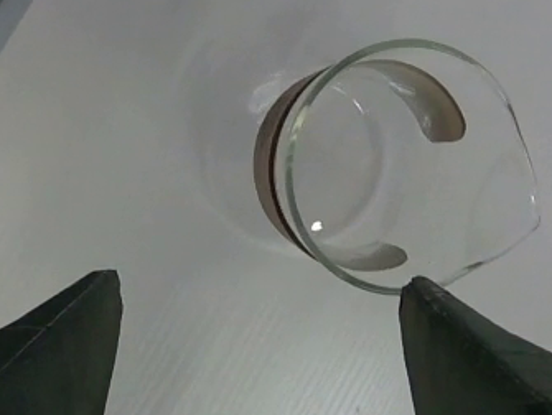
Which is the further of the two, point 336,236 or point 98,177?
point 336,236

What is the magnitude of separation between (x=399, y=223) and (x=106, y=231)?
0.142 meters

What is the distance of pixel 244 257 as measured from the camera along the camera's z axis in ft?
1.008

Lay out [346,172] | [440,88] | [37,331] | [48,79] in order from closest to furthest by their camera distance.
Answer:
[37,331]
[440,88]
[48,79]
[346,172]

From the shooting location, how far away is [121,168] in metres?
0.292

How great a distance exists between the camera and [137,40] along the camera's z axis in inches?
11.33

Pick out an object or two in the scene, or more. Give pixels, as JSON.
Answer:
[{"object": "glass dripper", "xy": [401, 167]}]

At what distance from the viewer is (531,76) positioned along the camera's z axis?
1.080 ft

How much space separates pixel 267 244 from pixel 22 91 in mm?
132

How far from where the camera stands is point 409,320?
0.462 ft

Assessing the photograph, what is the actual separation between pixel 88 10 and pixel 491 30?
0.194m

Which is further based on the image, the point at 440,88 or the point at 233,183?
the point at 233,183

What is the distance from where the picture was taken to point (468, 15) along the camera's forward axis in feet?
1.046

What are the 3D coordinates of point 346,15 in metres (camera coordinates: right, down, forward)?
(0.033, -0.091, 0.306)

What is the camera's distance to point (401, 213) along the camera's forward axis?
0.322 meters

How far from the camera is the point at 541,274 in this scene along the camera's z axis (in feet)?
1.118

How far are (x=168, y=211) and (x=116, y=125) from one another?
4.6 cm

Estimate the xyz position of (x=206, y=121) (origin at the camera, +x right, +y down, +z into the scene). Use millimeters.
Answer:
(-32, -40, 297)
